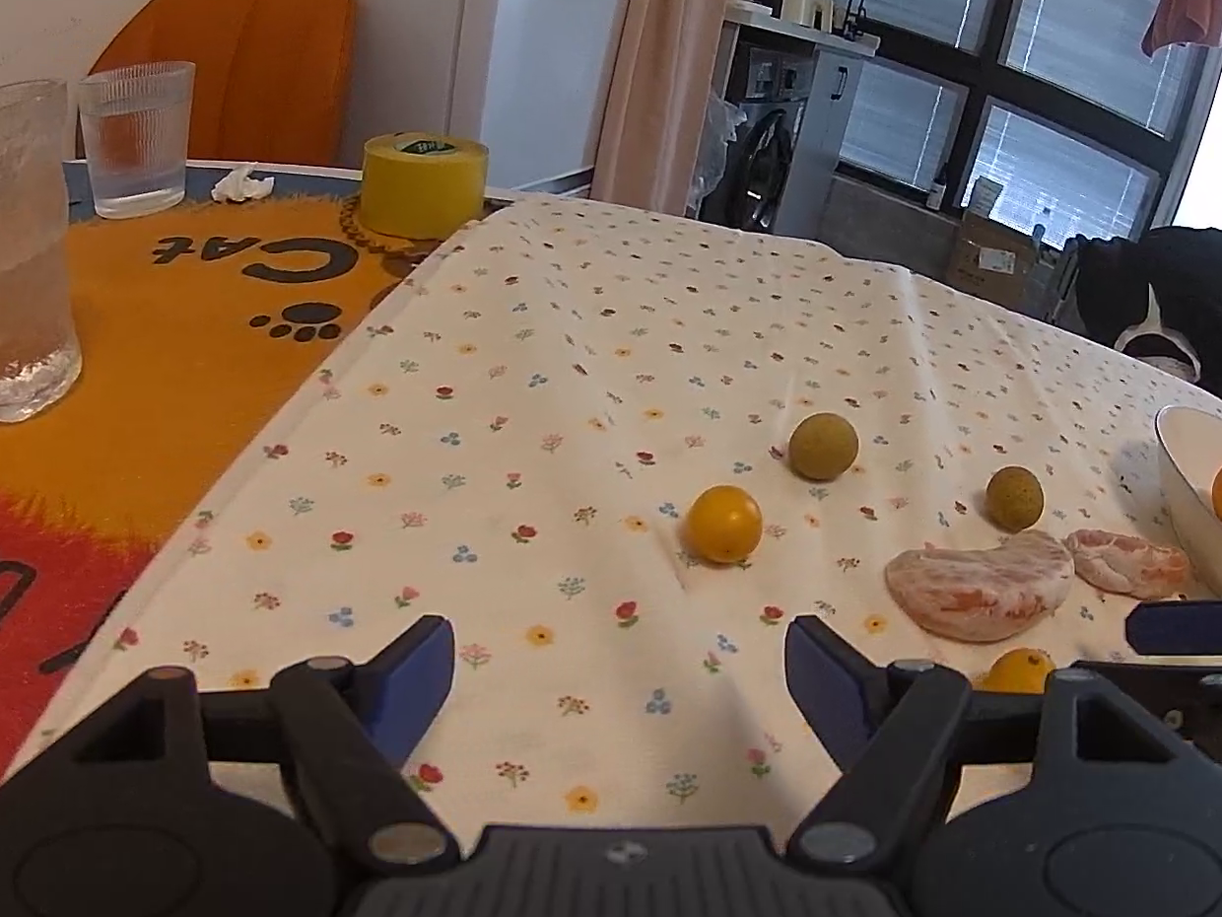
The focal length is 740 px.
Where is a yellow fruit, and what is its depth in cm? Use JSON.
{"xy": [722, 524], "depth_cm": 22.6}
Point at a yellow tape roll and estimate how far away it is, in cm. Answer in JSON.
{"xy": [425, 183], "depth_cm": 40.0}
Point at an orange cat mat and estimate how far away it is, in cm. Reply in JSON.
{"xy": [169, 349], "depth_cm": 27.8}
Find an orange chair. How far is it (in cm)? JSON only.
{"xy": [237, 63], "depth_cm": 81.6}
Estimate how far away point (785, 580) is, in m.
0.23
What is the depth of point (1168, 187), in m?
2.00
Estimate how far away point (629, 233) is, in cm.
47.6
